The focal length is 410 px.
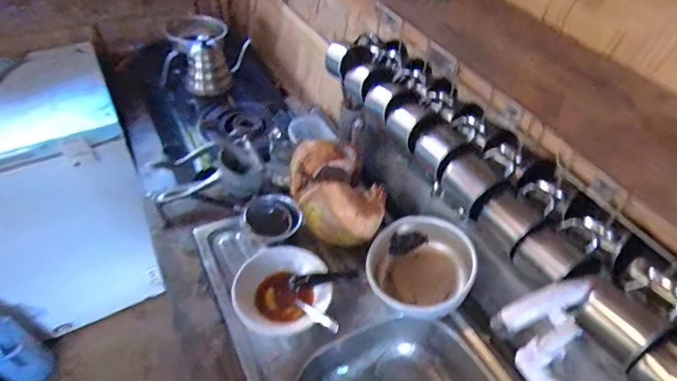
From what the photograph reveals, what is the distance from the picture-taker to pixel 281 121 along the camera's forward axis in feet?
4.11

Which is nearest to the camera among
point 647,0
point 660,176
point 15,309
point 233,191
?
point 660,176

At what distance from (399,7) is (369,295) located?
0.52m

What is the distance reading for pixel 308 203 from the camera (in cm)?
77.7

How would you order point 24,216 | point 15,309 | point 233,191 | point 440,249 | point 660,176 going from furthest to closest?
1. point 15,309
2. point 24,216
3. point 233,191
4. point 440,249
5. point 660,176

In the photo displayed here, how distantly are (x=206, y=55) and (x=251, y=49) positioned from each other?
0.601 feet

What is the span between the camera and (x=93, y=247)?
4.721ft

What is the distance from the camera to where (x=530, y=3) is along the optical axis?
645mm

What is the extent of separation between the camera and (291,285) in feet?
2.41

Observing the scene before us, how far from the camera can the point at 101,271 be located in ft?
4.96

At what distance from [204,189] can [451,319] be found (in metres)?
0.59

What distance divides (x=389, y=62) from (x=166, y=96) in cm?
82.6

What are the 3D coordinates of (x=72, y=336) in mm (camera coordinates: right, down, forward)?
(-1013, 554, 1551)

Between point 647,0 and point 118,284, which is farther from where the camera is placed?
point 118,284

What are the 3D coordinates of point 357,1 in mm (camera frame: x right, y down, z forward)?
(47, -478, 1039)

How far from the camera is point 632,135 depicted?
1.495ft

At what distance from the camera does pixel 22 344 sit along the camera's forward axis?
4.241ft

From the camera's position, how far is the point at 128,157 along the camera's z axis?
4.105 ft

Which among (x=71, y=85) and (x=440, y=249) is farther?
(x=71, y=85)

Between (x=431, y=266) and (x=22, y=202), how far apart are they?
117.8cm

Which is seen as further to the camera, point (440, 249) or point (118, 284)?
point (118, 284)

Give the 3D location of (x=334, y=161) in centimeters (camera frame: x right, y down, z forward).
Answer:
(-0.8, -5.9, 84.1)

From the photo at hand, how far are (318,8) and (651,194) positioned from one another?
104.5 cm
